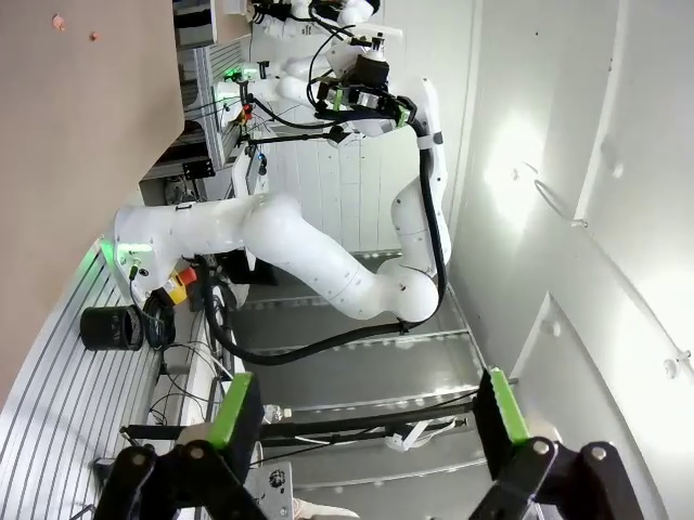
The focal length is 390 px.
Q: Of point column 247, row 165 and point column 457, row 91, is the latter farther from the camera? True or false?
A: true
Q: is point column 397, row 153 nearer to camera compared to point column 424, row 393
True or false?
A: false
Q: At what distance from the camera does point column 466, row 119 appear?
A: roughly 3.26 meters
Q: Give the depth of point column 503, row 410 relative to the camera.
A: roughly 0.12 meters
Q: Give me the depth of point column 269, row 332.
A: roughly 3.31 meters
